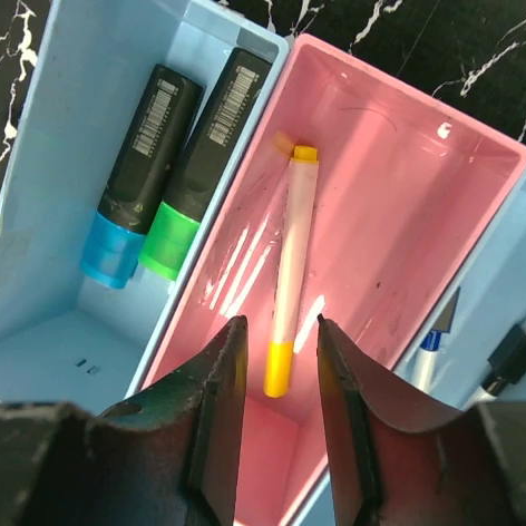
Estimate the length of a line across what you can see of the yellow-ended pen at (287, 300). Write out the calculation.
True size ~ 12.5 cm
Edges: (277, 398), (305, 146)
Apparent size = sqrt((305 - 277)**2 + (398 - 146)**2) = 254 px
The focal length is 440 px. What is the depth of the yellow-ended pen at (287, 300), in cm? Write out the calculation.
Distance = focal length * true size / apparent size = 440 * 12.5 / 254 = 21.7 cm
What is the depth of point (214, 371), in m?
0.098
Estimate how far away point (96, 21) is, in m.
0.149
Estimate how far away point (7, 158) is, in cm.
22.7
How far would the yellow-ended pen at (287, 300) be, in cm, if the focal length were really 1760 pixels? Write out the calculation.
Distance = focal length * true size / apparent size = 1760 * 12.5 / 254 = 86.6 cm
